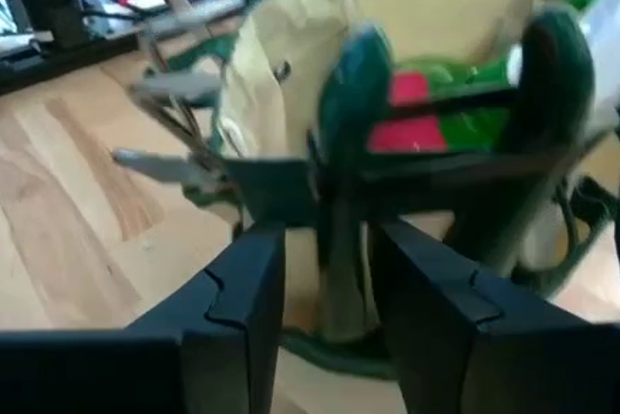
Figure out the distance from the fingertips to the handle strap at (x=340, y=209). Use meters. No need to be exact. 0.03 m.
